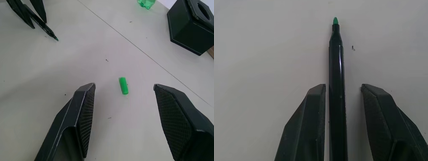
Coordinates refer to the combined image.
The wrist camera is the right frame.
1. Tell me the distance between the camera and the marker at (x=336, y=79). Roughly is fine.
95 millimeters
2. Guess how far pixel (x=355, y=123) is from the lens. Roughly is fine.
98 millimeters
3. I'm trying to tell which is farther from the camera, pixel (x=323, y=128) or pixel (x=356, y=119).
pixel (x=356, y=119)
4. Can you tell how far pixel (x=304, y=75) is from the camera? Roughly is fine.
111 millimeters
